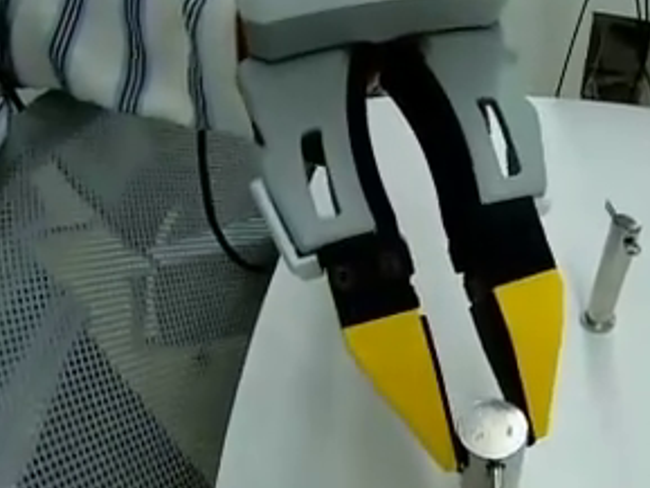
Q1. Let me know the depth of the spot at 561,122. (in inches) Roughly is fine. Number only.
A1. 15

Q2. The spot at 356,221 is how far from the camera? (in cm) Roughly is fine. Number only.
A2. 12

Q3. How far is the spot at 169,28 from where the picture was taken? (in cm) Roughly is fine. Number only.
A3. 20

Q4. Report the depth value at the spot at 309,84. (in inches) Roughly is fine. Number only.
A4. 5

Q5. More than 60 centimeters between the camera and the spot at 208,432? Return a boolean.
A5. False

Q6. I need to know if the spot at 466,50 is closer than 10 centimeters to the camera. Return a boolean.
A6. False

